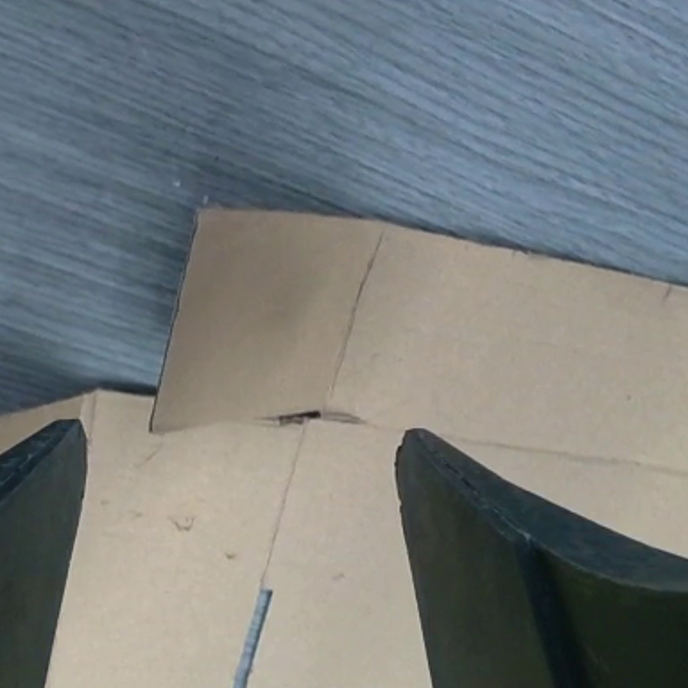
1. What is the forward (approach-axis) distance from the jaw tips to the cardboard near (631, 400)? No need to be exact.
About 46 mm
2. The gripper must shift which way to line up with the cardboard near (631, 400), left or right?
Right
